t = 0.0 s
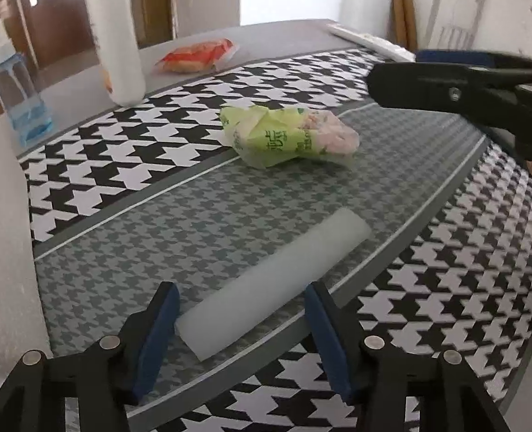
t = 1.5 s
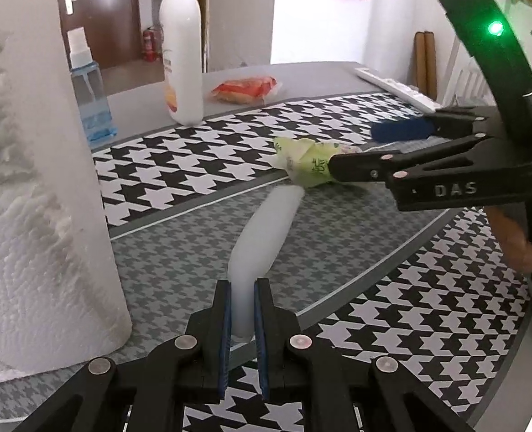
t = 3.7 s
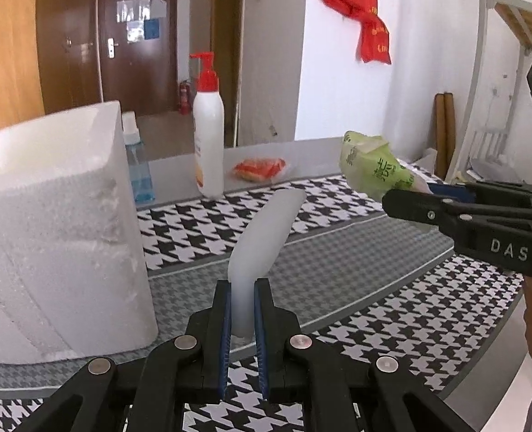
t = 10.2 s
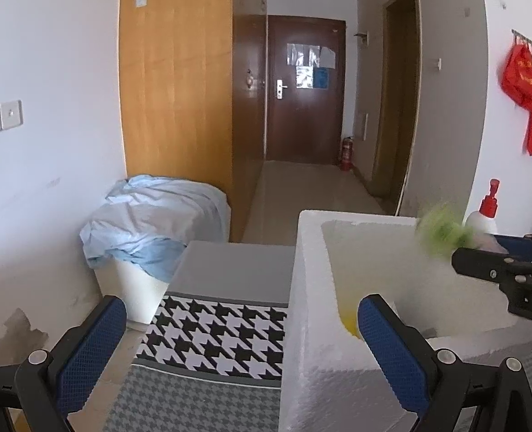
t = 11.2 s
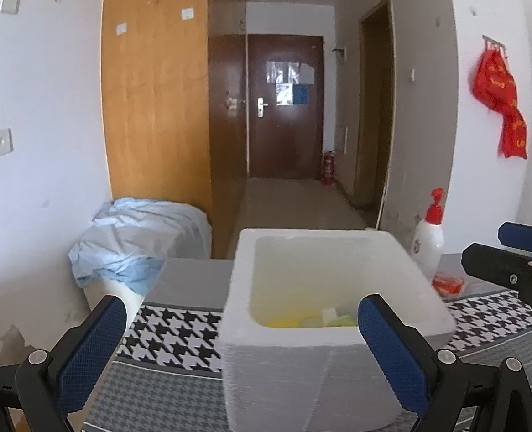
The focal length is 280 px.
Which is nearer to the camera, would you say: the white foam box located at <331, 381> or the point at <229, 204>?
white foam box located at <331, 381>
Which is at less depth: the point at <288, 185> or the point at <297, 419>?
point at <297, 419>
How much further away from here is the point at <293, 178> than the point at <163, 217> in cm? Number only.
270.9
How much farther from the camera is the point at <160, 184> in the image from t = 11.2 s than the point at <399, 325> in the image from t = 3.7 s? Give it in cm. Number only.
117.2
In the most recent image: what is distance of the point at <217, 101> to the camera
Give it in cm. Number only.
146.7
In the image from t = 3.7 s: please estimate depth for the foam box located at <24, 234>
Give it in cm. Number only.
10.5
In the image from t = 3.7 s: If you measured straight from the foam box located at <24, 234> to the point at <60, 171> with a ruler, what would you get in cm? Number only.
4.2
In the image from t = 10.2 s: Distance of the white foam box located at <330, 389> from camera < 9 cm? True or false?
false
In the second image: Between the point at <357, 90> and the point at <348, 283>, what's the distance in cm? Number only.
37.4
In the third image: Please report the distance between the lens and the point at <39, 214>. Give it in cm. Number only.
10.5
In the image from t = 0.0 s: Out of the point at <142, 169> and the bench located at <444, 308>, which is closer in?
bench located at <444, 308>
